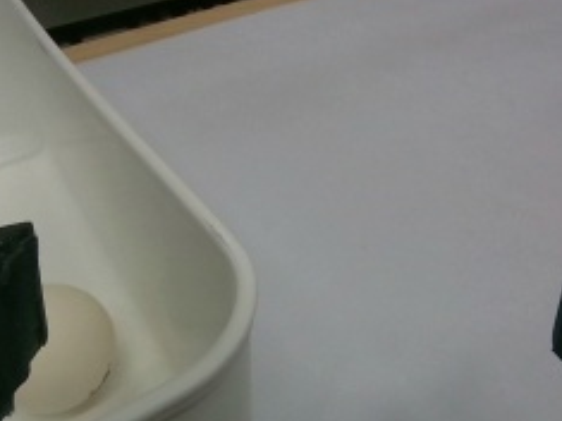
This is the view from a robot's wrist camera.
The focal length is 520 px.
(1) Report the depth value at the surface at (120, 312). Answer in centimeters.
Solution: ~20.1 cm
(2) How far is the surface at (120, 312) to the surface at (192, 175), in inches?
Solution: ~3.8 in
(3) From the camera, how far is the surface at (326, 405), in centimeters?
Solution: ~17.0 cm
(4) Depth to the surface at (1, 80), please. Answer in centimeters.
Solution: ~27.7 cm
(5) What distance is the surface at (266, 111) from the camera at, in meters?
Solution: ~0.326 m
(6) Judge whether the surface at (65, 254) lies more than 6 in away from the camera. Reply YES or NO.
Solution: YES
